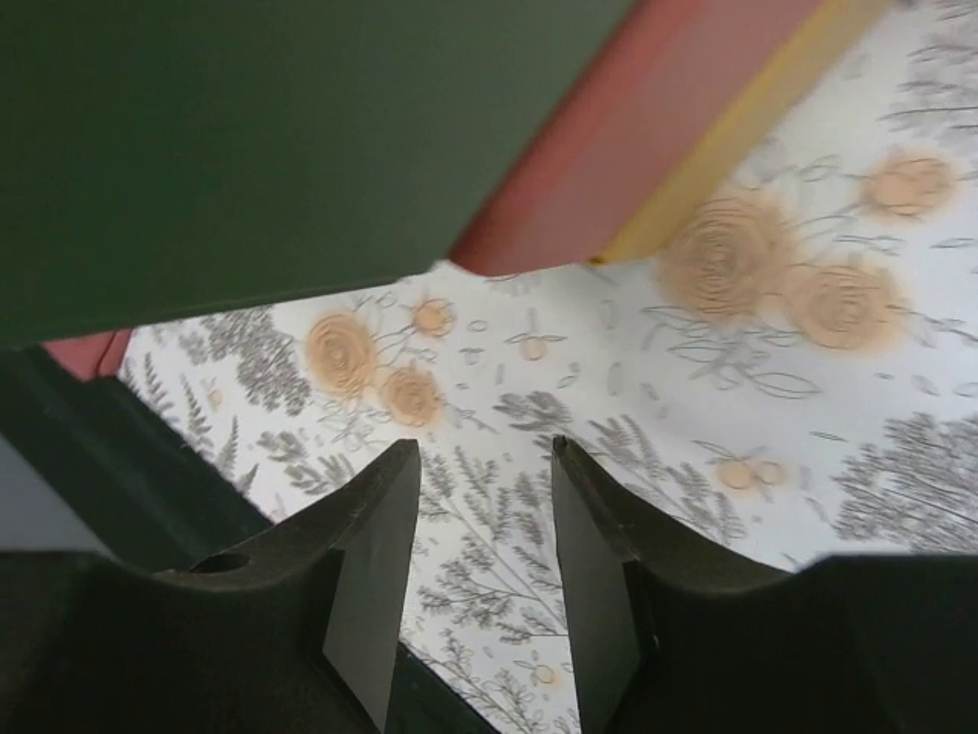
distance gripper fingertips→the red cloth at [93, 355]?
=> Approx. 0.300 m.
